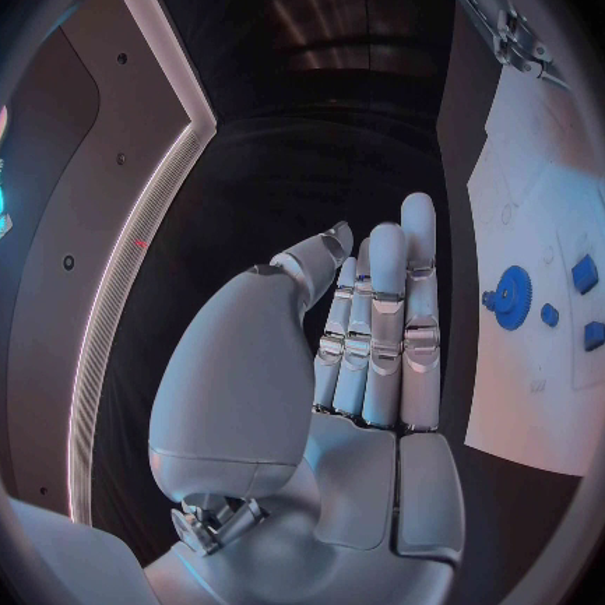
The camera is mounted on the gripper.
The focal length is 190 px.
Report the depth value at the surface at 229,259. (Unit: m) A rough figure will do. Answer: approximately 0.88 m
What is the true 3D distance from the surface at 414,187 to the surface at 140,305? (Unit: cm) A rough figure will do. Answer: approximately 178 cm
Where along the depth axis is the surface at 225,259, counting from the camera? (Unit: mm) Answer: approximately 890 mm
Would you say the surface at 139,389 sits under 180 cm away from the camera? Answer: yes
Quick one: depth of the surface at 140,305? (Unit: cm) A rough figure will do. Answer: approximately 110 cm
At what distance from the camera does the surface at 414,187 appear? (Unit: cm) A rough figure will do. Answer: approximately 62 cm
